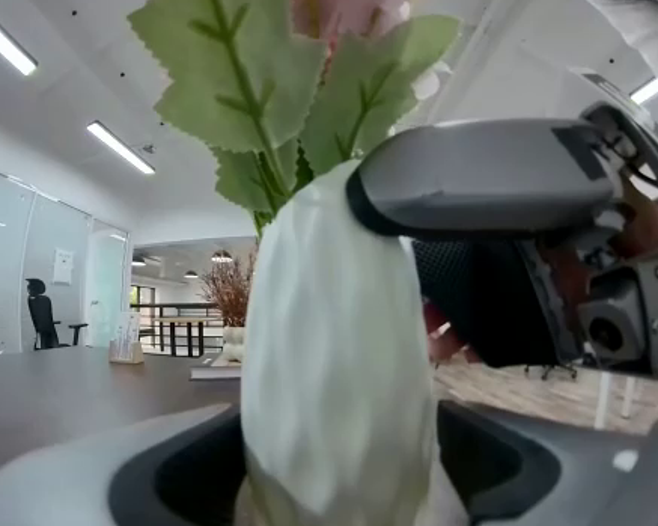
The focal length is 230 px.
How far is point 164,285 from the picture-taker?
4.908 metres

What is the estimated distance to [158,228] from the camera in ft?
12.248

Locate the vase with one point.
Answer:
(339, 419)

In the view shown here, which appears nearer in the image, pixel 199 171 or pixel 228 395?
pixel 228 395

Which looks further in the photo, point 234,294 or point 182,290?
point 182,290

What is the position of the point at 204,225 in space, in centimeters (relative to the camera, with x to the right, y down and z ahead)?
(-218.3, -69.4, 375.5)

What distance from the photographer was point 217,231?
12.264 feet

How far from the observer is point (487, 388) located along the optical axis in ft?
5.799

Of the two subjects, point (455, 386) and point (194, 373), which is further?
point (455, 386)

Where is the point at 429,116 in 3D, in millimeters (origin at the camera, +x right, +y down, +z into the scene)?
(1317, -2012, 2682)

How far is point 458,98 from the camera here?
2.312m

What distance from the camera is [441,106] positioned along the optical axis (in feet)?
8.539

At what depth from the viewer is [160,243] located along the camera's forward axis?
3.673m

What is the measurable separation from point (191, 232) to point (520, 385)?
16.922ft

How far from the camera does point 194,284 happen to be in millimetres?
4937

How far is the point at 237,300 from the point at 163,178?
486.9 centimetres

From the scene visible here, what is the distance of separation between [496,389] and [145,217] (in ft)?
19.605

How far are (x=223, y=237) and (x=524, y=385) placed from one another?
464.4 cm
